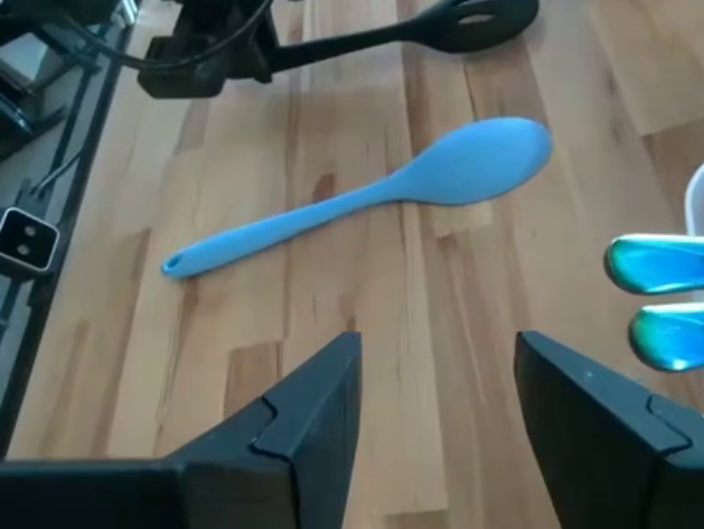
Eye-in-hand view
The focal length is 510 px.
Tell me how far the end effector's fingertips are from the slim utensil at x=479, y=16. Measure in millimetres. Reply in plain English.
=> Around 310 mm to the slim utensil at x=479, y=16.
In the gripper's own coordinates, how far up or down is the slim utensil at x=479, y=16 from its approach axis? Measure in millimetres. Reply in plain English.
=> Go 94 mm up.
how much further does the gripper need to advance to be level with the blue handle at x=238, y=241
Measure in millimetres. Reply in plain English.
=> 231 mm more.
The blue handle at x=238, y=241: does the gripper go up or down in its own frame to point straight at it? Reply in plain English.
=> You'd move down.
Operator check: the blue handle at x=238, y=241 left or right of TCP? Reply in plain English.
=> Left, as far as I can tell.
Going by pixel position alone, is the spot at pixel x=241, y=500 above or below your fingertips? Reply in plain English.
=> The spot at pixel x=241, y=500 appears below the fingertips in the frame.
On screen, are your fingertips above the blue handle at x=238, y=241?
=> No.
